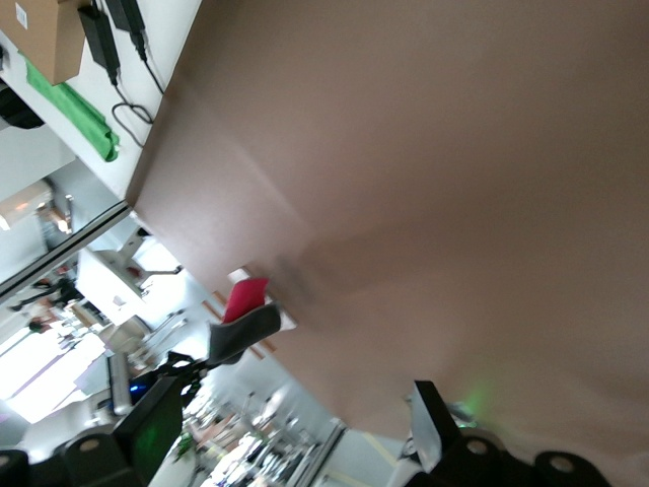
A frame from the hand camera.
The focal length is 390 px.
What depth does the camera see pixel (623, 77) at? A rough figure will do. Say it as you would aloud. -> Thirty-five centimetres.
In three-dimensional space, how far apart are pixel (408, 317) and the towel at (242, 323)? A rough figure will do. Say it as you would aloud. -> Thirty-seven centimetres.
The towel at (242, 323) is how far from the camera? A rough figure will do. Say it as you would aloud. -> Ninety centimetres.
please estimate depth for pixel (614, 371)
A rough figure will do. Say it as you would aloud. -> Fifty-eight centimetres.
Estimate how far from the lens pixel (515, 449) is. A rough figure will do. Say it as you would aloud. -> Ninety centimetres.
